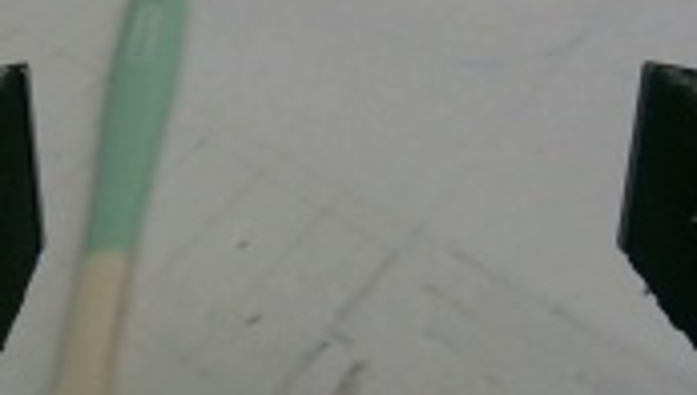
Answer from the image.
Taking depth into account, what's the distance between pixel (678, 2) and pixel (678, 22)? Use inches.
0.4 in
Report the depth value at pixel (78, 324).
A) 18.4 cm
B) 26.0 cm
A
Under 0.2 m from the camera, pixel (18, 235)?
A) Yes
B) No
A
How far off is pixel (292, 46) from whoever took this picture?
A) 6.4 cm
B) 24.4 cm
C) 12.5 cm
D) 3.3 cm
B
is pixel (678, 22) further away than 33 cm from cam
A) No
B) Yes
A
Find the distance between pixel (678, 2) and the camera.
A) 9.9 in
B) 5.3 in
A
